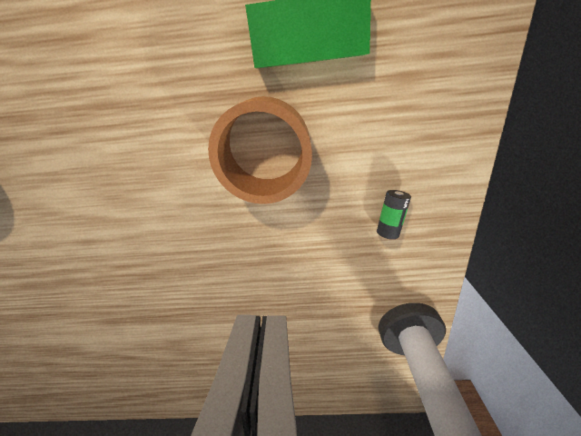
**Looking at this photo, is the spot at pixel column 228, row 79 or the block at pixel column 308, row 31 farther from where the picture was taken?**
spot at pixel column 228, row 79

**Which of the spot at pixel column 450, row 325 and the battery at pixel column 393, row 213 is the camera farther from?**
spot at pixel column 450, row 325

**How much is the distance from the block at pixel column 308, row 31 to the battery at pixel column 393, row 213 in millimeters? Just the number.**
189

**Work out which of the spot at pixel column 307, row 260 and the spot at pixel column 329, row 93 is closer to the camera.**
spot at pixel column 329, row 93

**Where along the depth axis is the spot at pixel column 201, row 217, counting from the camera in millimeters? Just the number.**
327

